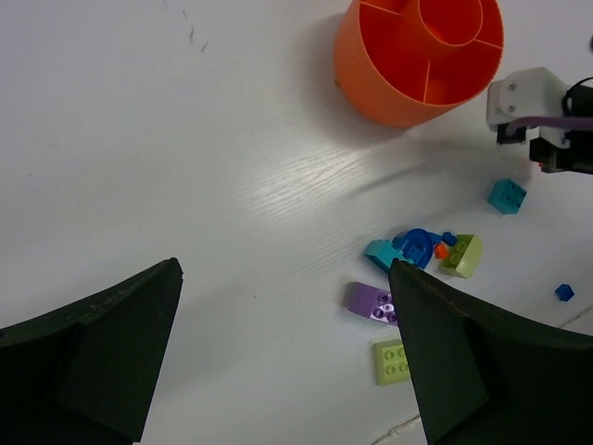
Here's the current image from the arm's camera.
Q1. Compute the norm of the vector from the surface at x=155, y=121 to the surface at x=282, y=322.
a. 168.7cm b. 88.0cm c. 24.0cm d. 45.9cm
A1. c. 24.0cm

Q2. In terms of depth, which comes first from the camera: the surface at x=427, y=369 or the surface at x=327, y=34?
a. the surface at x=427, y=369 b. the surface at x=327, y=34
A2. a. the surface at x=427, y=369

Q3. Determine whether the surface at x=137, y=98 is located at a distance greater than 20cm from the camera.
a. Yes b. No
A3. a. Yes

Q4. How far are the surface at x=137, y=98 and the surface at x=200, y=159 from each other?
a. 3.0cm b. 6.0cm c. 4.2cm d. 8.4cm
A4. d. 8.4cm

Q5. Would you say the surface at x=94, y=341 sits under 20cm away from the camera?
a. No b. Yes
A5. b. Yes

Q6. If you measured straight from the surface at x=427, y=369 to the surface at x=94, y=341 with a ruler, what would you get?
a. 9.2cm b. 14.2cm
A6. a. 9.2cm

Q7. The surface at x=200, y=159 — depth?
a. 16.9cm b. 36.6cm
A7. b. 36.6cm

